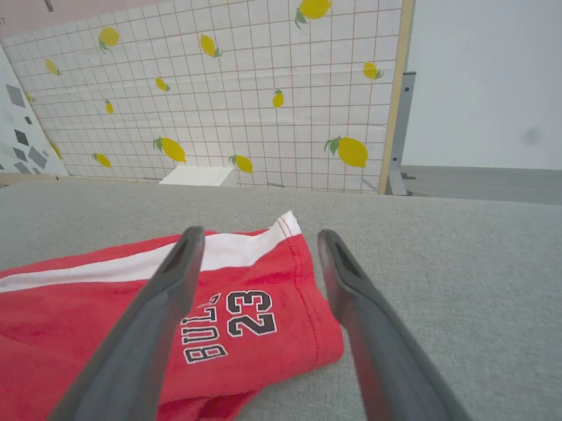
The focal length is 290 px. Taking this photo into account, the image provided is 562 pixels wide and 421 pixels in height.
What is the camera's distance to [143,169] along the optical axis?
1.03 metres

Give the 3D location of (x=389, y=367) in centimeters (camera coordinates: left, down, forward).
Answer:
(-2.4, 3.4, 6.5)

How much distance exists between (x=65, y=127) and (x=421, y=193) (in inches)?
49.61

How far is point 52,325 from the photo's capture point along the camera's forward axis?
0.19 meters

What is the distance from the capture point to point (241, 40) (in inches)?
28.17

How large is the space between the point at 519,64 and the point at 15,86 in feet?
5.14

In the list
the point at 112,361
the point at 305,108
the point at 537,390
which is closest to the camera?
the point at 112,361

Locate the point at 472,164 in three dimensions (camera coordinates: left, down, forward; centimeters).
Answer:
(-57.7, -13.9, 92.7)

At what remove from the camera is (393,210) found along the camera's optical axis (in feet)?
1.07

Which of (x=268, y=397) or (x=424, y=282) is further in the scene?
(x=424, y=282)

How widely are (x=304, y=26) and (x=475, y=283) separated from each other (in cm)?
65.7

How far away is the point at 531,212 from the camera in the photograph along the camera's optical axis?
0.31 m

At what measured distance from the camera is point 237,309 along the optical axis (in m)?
0.20

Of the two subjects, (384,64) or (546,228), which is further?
(384,64)

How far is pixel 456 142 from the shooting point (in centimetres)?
90.3

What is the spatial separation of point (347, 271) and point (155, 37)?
0.90 m

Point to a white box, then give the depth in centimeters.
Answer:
(196,175), 91.4 centimeters

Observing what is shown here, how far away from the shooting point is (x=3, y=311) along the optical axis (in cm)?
19.1
